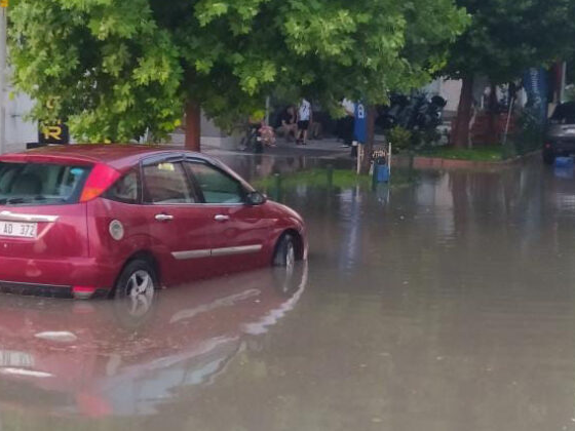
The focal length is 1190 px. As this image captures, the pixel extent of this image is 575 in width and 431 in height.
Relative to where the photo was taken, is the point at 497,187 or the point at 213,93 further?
the point at 497,187

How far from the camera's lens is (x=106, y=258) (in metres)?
9.80

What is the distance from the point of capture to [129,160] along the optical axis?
1037 centimetres

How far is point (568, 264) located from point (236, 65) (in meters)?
4.40

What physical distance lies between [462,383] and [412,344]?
1171 mm

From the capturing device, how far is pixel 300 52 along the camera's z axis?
1344 cm

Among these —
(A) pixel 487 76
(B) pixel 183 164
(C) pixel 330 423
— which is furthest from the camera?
(A) pixel 487 76

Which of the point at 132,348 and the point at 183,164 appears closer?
the point at 132,348

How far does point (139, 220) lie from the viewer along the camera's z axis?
10167 mm

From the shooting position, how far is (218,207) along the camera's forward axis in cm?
1138

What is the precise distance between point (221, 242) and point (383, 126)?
27.2 m

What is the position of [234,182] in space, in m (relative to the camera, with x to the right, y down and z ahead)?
(-0.53, -0.33, 11.84)

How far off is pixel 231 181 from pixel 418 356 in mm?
3838

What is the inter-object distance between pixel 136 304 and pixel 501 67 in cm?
1928

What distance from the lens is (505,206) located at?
19686 millimetres

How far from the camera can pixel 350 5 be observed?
13.9 metres

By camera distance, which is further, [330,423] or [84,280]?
[84,280]

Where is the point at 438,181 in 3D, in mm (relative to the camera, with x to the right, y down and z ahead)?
(3129, -711, 24569)

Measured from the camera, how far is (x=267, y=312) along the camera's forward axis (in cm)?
1014

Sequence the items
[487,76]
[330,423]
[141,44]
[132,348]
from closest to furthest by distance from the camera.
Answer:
[330,423]
[132,348]
[141,44]
[487,76]

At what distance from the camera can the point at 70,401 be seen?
7.21 metres

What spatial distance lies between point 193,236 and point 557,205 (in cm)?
1049

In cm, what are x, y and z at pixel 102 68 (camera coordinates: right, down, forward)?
(-219, -174, 1409)
